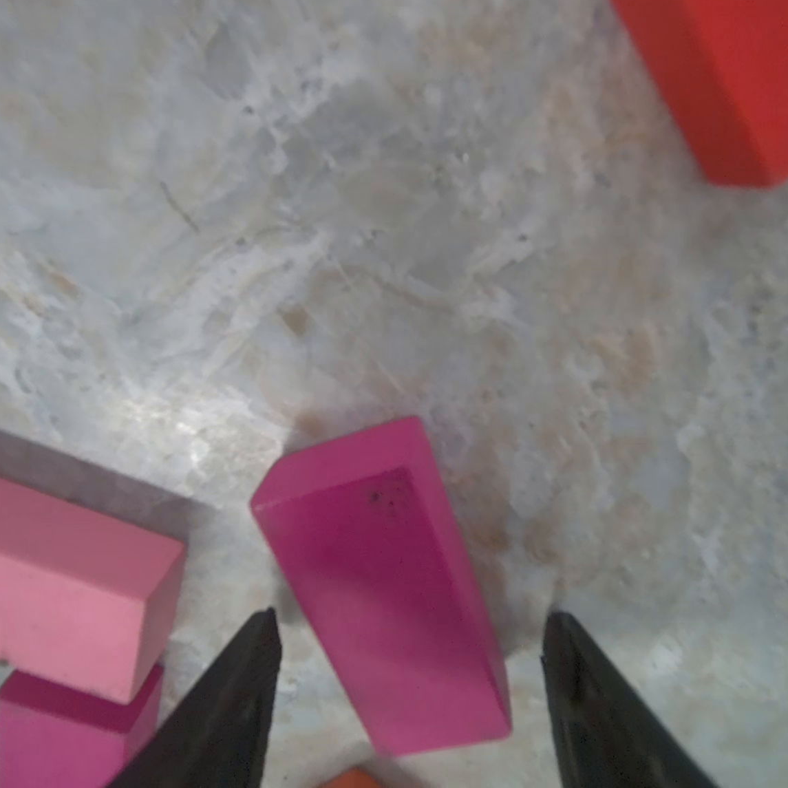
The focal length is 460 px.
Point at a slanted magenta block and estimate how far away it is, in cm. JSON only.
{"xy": [380, 592], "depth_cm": 8.0}
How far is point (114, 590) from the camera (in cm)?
8.3
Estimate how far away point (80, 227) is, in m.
0.077
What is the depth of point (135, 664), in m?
0.089
